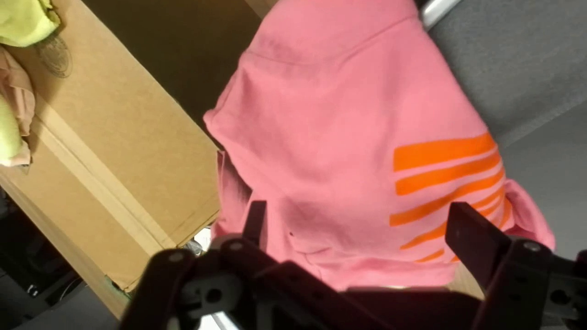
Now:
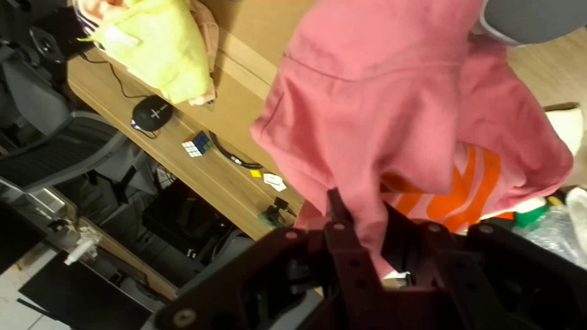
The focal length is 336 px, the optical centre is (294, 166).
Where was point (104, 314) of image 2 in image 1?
out of view
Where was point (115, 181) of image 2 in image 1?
out of view
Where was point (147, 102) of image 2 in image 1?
out of view
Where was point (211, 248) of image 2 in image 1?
[60, 288]
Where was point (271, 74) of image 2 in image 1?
[92, 162]
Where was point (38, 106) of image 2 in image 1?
out of view
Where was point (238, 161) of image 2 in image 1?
hidden
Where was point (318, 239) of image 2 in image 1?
on the gripper
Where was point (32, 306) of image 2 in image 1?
out of view
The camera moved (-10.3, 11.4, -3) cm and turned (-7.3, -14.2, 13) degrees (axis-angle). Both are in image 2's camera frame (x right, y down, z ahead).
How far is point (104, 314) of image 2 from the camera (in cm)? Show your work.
In image 1: out of view, so can't triangulate
Estimated depth ≈ 265.1 cm
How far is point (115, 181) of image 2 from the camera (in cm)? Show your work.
In image 1: out of view, so can't triangulate
Estimated depth ≈ 177.2 cm
